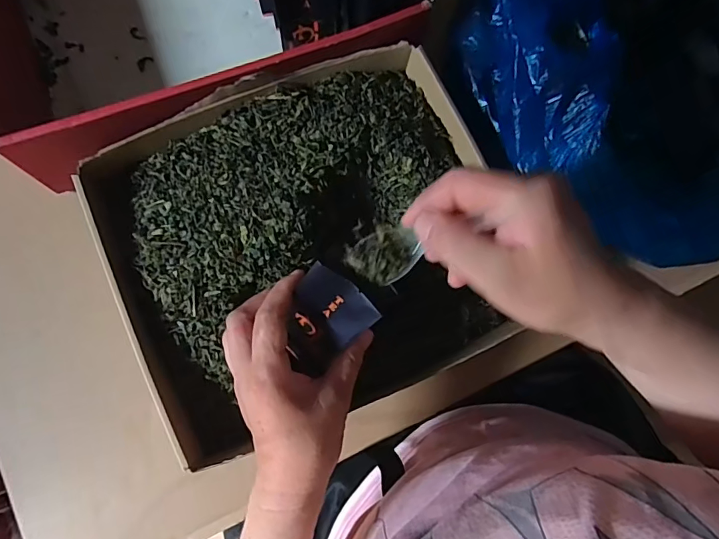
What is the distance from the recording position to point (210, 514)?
421 mm

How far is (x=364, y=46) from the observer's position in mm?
413

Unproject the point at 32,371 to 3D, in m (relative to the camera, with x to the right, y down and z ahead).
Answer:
(-0.316, 0.098, 0.436)

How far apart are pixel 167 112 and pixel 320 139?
0.134 m

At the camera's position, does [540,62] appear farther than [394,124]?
No

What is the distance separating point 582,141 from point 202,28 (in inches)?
16.19

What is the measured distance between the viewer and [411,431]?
470 millimetres

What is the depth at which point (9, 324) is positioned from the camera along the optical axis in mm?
439

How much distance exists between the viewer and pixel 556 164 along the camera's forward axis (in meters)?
0.382

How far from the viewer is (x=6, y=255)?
1.464 ft

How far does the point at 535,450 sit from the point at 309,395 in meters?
0.170

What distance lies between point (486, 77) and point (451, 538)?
378 millimetres

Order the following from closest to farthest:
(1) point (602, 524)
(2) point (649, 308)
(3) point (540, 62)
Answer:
(1) point (602, 524) < (2) point (649, 308) < (3) point (540, 62)

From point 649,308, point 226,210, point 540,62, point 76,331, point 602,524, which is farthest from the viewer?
point 76,331

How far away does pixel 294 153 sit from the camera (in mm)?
406

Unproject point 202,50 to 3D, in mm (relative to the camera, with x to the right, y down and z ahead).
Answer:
(-172, -240, 504)

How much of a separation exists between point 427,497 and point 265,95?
356 millimetres

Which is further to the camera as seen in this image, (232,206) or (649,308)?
(232,206)

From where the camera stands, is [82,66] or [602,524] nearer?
[602,524]

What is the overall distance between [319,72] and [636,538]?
1.326ft

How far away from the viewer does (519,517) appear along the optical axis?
9.79 inches

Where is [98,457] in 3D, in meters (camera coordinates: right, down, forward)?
(-0.242, 0.174, 0.422)

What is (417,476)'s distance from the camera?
0.369 metres
